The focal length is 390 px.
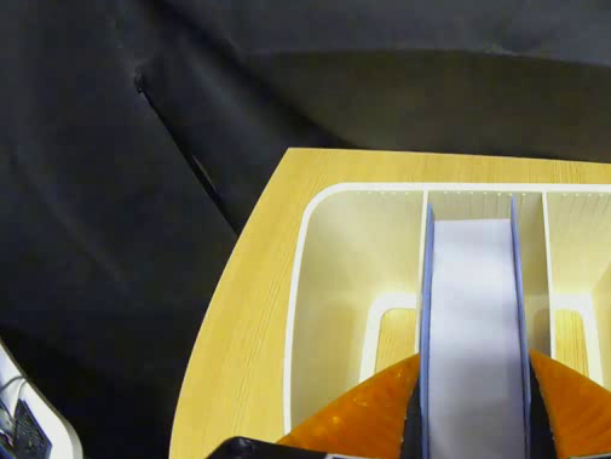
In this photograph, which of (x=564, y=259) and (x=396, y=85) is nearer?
(x=564, y=259)

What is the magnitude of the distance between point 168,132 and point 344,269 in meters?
0.49

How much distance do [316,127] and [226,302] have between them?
0.996 feet

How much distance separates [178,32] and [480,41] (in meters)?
0.45

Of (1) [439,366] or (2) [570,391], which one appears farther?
(1) [439,366]

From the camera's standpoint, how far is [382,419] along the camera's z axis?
100 millimetres

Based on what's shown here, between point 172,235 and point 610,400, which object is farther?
point 172,235

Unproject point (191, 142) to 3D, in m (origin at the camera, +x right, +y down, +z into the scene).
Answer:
(-0.226, -0.169, 0.686)

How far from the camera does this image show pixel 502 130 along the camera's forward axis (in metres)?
0.41

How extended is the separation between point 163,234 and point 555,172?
2.254 ft

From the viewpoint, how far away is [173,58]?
0.55 m

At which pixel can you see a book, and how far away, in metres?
(473, 365), 0.114 metres

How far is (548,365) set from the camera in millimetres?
109

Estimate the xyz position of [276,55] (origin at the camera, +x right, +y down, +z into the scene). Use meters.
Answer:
(-0.058, -0.246, 0.457)

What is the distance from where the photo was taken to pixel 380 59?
0.40m

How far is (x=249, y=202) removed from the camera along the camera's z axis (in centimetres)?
80.3

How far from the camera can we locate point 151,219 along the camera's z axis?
2.278ft

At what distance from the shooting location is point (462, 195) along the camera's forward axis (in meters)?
0.22
